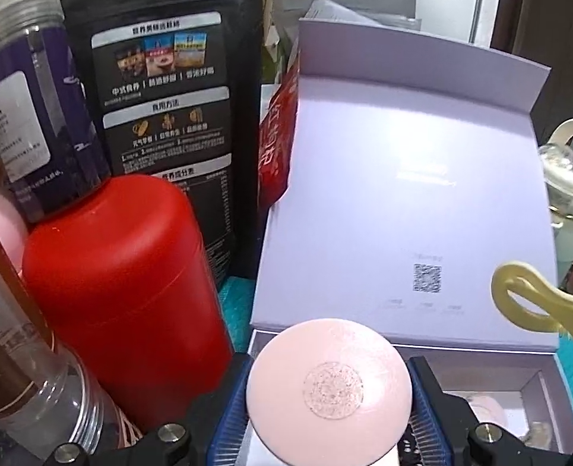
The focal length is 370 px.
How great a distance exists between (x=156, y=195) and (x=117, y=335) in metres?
0.071

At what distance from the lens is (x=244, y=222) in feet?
0.971

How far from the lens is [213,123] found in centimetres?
24.0

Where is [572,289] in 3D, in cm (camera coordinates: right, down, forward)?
(33.6, 5.9, 33.0)

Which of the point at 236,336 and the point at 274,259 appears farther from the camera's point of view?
the point at 236,336

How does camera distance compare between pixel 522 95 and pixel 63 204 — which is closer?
pixel 63 204

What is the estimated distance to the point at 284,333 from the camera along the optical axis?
112 millimetres

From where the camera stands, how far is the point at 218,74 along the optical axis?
0.748ft

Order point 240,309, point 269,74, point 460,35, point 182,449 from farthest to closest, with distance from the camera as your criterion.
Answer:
point 460,35, point 269,74, point 240,309, point 182,449

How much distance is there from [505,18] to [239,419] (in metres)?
3.901

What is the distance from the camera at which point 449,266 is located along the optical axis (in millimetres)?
232

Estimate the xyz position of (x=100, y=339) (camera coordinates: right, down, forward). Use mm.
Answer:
(-89, 47, 151)

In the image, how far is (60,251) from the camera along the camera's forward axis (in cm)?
14.7

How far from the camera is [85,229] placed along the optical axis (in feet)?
0.519

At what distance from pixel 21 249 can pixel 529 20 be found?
12.196 feet

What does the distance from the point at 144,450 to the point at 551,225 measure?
1.003 ft

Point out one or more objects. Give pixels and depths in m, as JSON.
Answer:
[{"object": "box lid", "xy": [410, 222], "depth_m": 0.246}, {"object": "black pouch", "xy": [166, 103], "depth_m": 0.224}, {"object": "round pink compact", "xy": [328, 403], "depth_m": 0.096}, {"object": "red canister", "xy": [119, 294], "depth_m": 0.147}]

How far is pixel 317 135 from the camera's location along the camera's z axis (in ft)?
0.914
